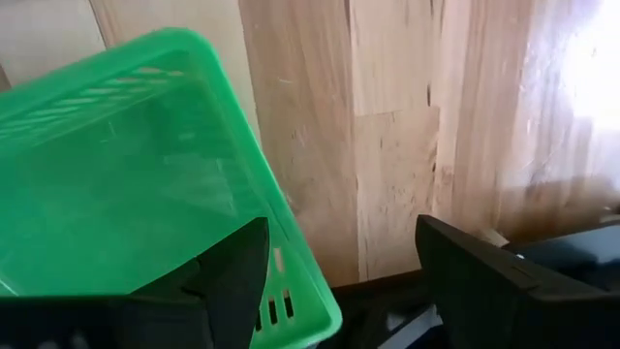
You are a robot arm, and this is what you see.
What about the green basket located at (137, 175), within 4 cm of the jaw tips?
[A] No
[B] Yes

A

